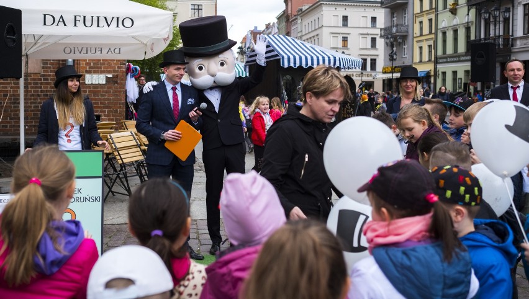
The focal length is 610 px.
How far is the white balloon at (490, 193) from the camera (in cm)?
352.0
